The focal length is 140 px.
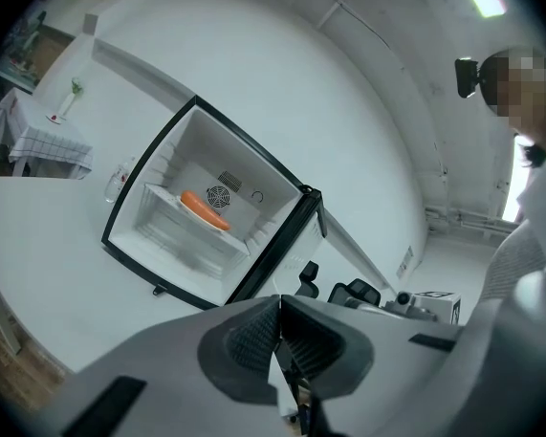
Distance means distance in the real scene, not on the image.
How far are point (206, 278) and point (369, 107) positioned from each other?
2.105 m

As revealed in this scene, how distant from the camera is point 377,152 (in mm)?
1311

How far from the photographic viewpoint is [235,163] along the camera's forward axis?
47.2 centimetres

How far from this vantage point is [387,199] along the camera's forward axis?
1.492 m

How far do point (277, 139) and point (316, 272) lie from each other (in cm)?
103.4

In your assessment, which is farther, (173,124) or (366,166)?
(366,166)

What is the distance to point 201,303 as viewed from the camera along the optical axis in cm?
35.5

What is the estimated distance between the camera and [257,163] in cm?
38.6

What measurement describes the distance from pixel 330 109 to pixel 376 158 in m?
0.748

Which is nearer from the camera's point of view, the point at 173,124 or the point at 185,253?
the point at 173,124

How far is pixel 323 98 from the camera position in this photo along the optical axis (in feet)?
3.278

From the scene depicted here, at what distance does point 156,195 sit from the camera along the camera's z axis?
0.398 meters

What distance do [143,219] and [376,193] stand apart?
189.1 centimetres

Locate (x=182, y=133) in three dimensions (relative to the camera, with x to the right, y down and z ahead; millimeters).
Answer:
(-238, -224, 315)

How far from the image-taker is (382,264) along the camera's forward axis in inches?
67.14

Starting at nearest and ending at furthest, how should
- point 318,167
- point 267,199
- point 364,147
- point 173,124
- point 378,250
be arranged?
point 173,124 → point 267,199 → point 318,167 → point 364,147 → point 378,250

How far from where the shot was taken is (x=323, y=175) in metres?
1.101

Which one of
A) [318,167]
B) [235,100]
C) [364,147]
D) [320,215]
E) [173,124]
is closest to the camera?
[173,124]

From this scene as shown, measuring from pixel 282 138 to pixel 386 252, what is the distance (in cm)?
200.9

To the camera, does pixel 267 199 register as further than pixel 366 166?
No

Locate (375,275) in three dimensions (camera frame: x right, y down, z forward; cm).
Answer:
(152.1, 85.2, 178.0)

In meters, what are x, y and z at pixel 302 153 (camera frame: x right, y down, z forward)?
(0.217, -0.485, 1.010)

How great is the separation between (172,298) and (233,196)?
1.305 feet
